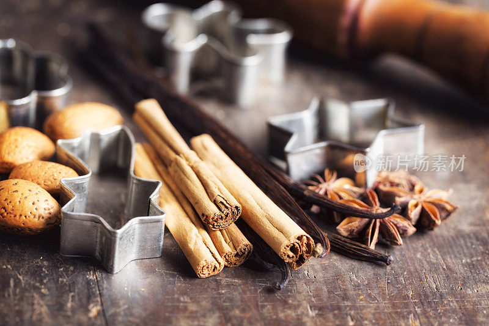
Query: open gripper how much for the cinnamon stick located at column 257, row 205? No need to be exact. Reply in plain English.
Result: Around 11 mm, I'd say.
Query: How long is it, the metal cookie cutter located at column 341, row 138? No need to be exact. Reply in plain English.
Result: I'd say 63 mm.
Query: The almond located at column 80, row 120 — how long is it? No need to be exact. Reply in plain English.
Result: Probably 31 mm.
